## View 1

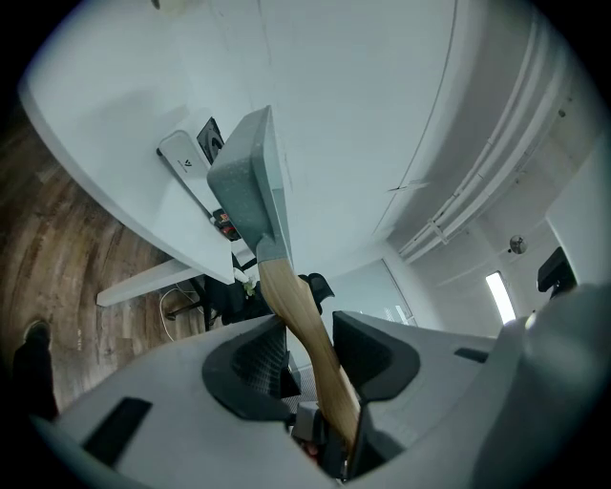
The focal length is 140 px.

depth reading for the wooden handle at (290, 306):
9.7 centimeters
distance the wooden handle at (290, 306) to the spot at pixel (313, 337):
2.9 centimeters
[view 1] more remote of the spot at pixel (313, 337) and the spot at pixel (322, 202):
The spot at pixel (322, 202)
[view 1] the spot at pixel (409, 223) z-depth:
221.9 centimeters
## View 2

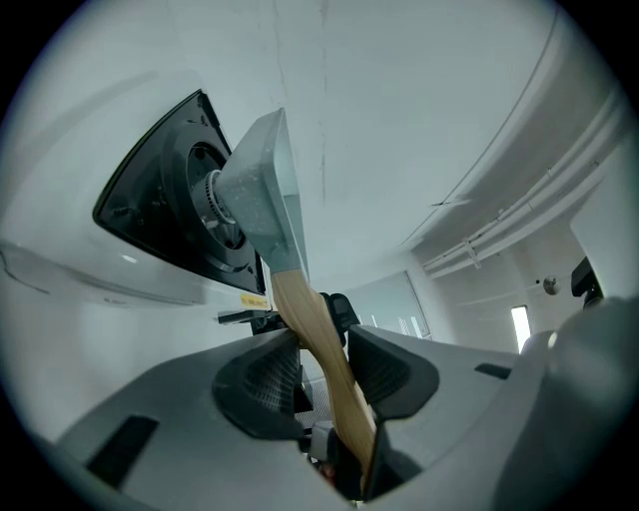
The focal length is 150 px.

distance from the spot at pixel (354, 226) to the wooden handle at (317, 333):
102.3 centimeters
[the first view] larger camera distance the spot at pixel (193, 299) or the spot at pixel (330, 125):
The spot at pixel (193, 299)
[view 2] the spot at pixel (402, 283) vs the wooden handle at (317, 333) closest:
The wooden handle at (317, 333)
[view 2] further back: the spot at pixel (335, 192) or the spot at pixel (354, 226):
The spot at pixel (354, 226)
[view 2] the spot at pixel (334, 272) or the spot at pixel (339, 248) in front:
The spot at pixel (339, 248)
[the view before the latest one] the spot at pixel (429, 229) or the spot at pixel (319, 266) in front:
The spot at pixel (429, 229)
